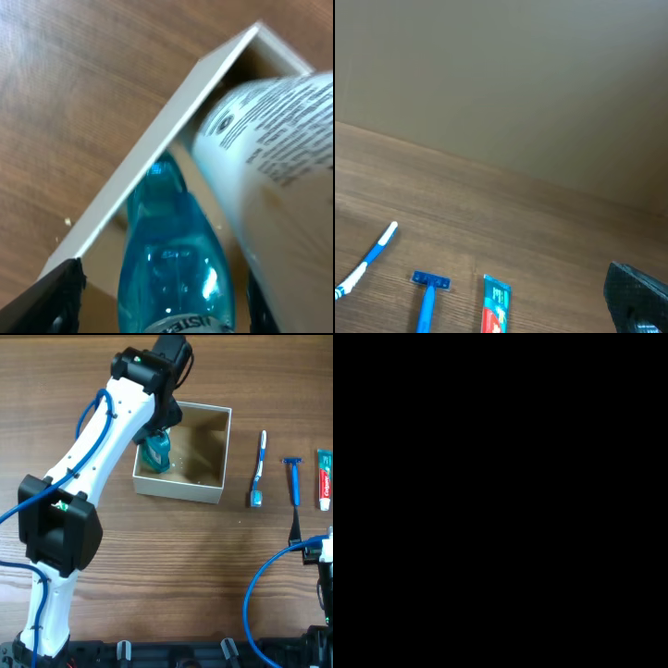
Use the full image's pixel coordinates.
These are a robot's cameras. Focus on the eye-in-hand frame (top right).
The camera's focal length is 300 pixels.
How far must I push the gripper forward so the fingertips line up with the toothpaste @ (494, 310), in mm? 140 millimetres
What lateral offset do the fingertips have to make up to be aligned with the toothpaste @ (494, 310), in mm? 25 millimetres to the right
